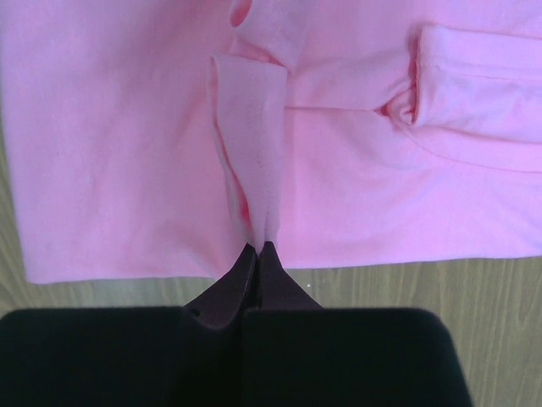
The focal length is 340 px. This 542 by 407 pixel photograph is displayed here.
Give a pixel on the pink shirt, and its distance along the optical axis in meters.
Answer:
(255, 153), 0.157 meters

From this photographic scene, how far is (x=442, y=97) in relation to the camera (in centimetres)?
18.0

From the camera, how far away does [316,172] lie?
0.604 feet

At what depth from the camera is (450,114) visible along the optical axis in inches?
7.28

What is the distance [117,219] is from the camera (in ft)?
0.595

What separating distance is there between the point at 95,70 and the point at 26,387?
0.165 meters

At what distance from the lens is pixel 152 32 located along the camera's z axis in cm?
15.7

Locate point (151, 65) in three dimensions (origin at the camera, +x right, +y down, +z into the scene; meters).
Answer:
(-0.059, -0.068, 0.162)

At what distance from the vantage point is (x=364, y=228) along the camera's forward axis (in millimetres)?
199

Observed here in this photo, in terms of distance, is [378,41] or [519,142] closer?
[378,41]

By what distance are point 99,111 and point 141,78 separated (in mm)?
27

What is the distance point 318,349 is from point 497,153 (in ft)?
0.724

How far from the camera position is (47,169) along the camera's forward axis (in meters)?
0.170

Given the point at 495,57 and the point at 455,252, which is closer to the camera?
the point at 495,57

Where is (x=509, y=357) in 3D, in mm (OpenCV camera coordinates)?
(206, 132, 288)

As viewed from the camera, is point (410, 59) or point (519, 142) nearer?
point (410, 59)

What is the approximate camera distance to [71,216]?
0.582 feet

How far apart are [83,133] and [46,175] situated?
0.099ft
